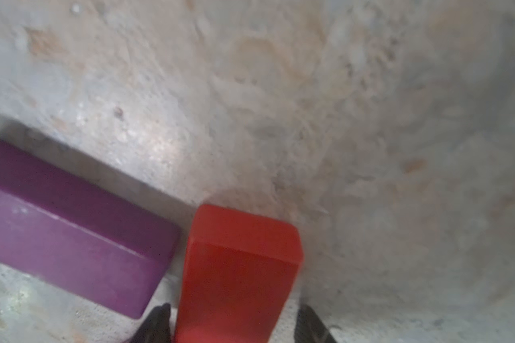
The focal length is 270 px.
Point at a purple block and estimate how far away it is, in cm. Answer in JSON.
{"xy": [29, 215], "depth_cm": 7.1}
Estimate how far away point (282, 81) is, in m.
0.06
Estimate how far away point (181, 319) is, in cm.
8.1
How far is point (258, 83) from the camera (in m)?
0.07
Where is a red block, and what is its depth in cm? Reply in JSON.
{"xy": [243, 252], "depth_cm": 6.8}
